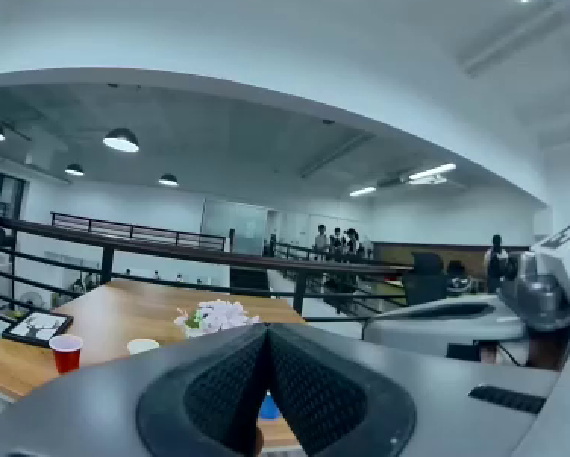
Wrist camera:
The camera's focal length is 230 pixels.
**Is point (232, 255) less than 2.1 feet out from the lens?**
Nope

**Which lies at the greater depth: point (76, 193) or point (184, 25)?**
point (76, 193)

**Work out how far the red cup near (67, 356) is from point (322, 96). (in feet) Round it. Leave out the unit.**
6

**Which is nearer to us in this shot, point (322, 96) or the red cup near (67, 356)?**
red cup near (67, 356)

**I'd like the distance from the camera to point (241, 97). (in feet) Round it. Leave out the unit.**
5

